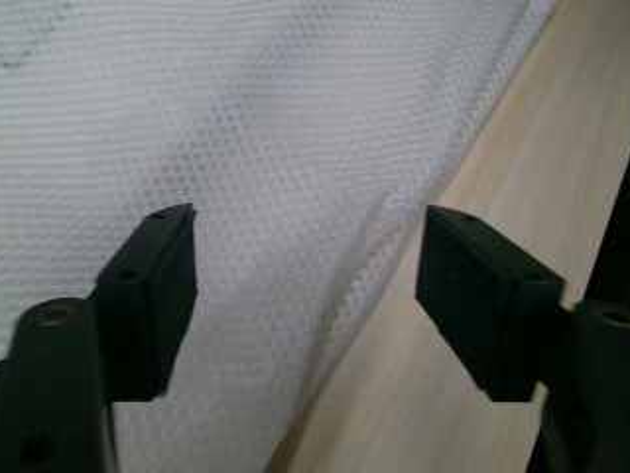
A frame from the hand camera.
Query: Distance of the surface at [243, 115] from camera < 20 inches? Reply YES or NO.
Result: YES
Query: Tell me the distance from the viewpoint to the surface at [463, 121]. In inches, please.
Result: ~7.0 inches
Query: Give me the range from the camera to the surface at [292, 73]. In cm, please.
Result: ~17.2 centimetres
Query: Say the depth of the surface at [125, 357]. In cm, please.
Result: ~7.3 centimetres
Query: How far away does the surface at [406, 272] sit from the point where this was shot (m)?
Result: ~0.159 metres
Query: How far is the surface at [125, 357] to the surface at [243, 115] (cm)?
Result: ~11.3 centimetres
